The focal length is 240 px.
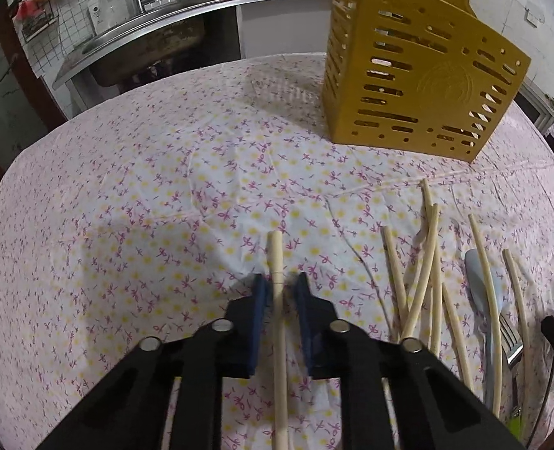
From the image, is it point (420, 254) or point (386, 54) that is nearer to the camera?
point (386, 54)

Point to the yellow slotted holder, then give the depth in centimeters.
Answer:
[415,75], 11.0 centimeters

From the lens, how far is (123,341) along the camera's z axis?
10.6 centimetres

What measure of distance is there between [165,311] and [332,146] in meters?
0.160

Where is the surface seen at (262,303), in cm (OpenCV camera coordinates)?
(-0.6, 3.3, 9.5)

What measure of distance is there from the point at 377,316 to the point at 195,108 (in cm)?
22.0

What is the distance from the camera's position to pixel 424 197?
0.148 metres

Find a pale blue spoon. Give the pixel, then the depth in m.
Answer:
(480, 282), 0.116 m

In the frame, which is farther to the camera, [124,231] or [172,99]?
[172,99]

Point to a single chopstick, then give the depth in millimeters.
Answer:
(278, 324), 114 millimeters

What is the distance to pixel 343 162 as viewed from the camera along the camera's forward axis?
0.534 feet

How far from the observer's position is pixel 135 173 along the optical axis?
15.9cm

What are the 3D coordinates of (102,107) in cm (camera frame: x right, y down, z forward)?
(-23.4, -15.6, 22.2)

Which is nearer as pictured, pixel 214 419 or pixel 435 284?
pixel 214 419

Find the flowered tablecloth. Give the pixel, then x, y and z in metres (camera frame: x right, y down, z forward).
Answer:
[146, 209], at (-0.089, -0.010, 0.144)

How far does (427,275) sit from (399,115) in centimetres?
11.2

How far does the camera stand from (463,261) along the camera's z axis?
0.126m

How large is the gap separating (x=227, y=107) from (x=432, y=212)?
0.187m

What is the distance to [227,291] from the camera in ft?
0.401

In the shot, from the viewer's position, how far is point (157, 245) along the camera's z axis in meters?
0.133

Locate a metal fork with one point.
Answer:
[508,336]

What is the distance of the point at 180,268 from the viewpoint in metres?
0.128
